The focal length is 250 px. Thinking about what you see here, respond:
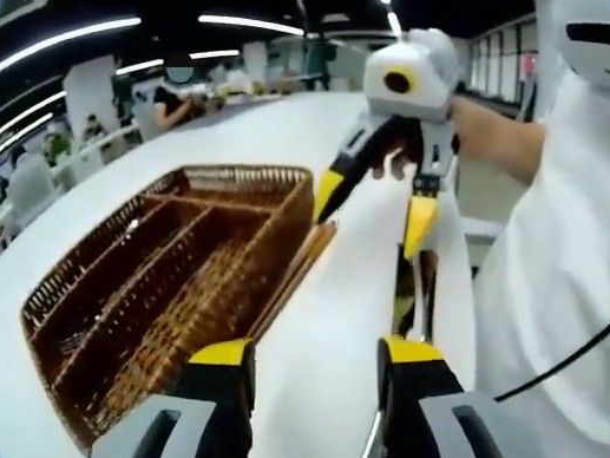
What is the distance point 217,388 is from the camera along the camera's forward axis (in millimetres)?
65

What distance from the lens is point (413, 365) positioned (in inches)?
2.96

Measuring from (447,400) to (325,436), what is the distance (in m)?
0.125

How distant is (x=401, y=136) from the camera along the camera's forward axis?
218 mm

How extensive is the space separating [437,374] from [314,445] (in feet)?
0.385

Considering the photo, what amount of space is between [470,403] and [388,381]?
31 mm

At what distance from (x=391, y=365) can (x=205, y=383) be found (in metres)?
0.067

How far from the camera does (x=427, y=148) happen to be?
208mm

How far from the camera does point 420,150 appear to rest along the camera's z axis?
21.9 cm

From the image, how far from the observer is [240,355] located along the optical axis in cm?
8.9

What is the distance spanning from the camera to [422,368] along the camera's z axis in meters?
0.071

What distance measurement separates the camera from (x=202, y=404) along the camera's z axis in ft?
0.182

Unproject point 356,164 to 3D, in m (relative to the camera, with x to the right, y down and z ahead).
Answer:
(0.046, -0.056, 0.211)

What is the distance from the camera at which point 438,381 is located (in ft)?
0.201

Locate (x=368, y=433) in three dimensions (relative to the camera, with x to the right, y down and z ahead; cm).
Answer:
(4.5, 14.1, 12.5)

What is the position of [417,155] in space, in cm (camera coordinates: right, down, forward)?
(11.2, -7.4, 22.4)
